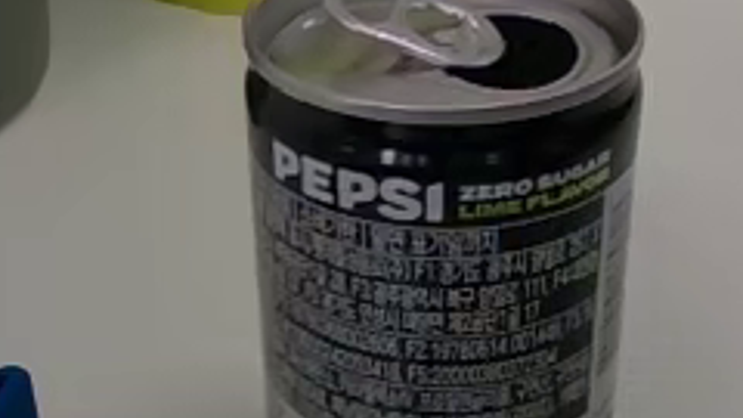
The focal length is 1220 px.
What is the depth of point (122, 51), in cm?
39.1
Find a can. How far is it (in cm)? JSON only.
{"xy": [441, 202], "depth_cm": 14.1}
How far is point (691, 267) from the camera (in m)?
0.288
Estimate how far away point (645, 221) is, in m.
0.306
